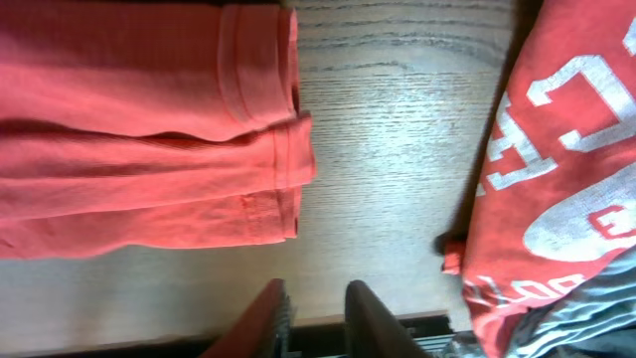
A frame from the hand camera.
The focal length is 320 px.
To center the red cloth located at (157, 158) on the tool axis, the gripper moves 65 mm left and 23 mm up.
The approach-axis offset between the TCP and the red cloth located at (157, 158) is 52 mm.
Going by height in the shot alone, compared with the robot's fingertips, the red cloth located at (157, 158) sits higher.
